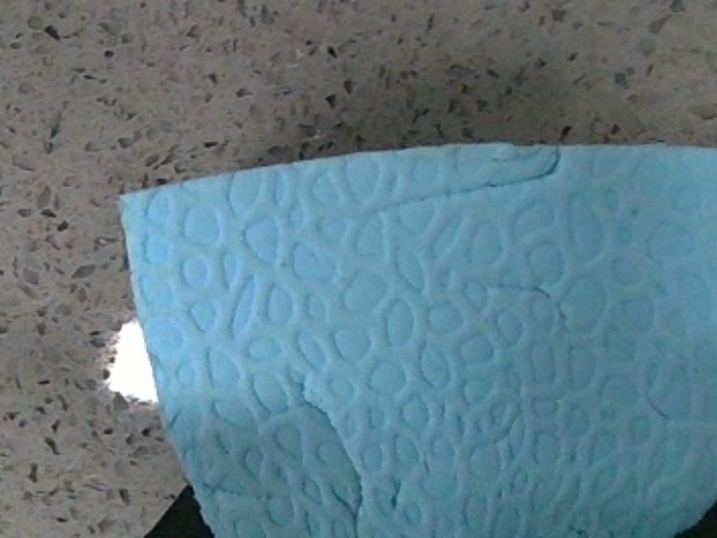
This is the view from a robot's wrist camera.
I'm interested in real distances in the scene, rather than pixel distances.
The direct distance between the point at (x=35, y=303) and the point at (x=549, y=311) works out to 99 millimeters.
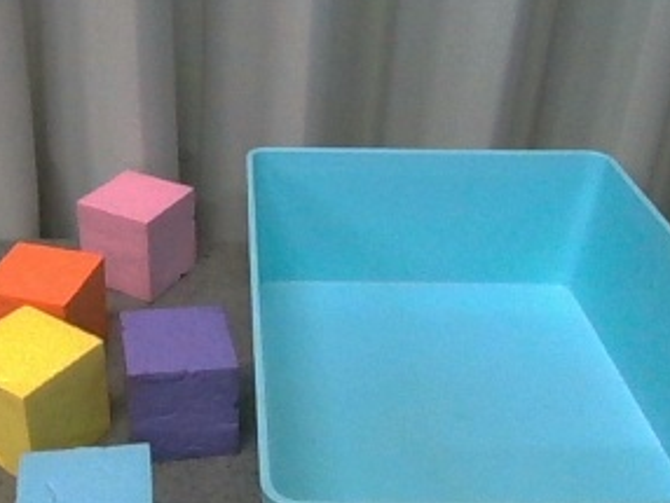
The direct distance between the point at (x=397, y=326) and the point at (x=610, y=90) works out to 258 millimeters.
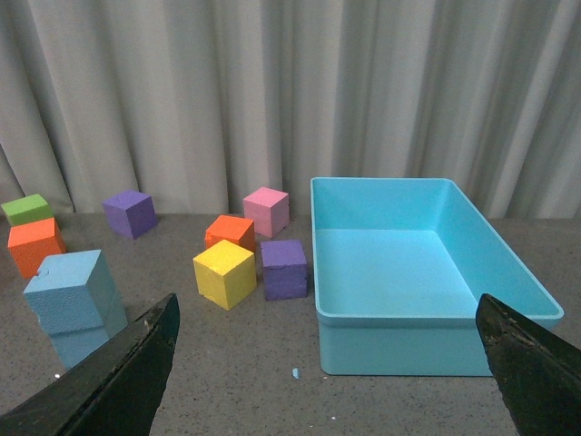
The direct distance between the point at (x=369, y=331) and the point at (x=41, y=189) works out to 671 millimeters.
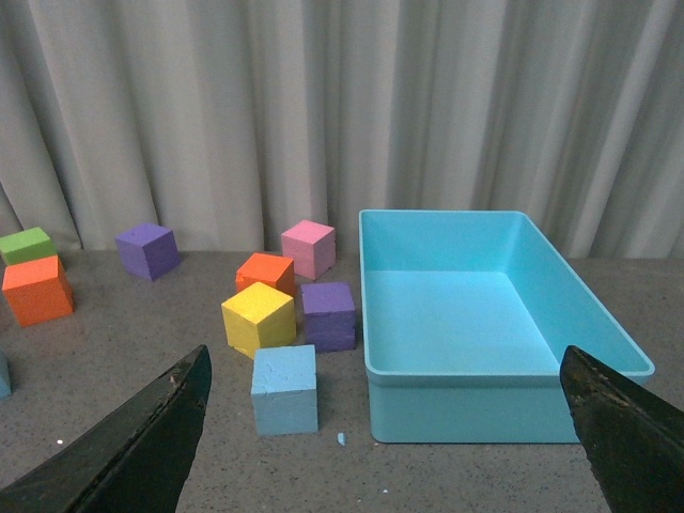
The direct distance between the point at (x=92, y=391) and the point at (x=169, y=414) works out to 455 millimeters.
